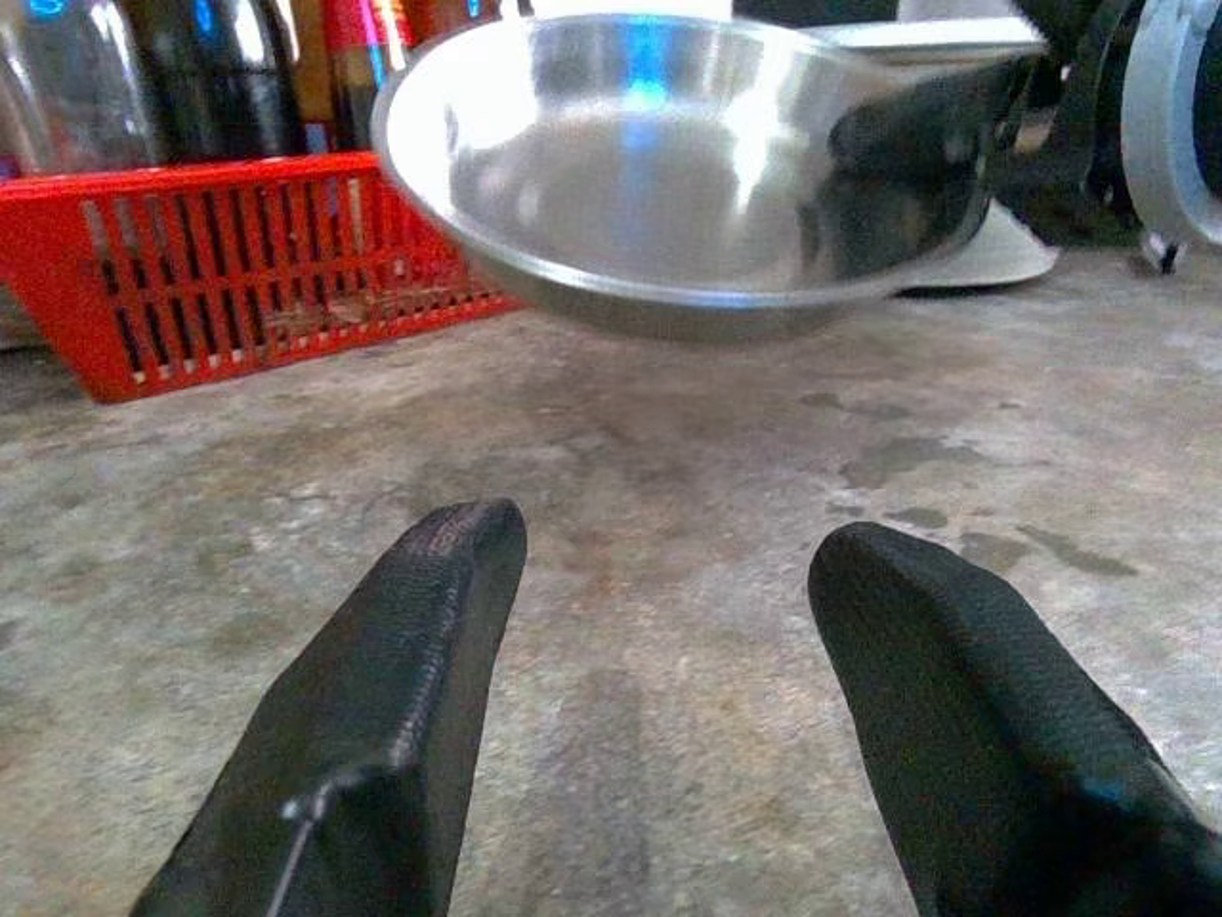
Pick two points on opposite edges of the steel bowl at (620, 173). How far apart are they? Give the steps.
Physical size ≈ 14.9 cm
Edge pixels: (382, 162), (982, 192)
Apparent size = √((982 - 382)² + (192 - 162)²) = 601 px
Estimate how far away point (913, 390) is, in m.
0.296
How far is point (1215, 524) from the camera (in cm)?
20.2
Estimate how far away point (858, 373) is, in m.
0.312
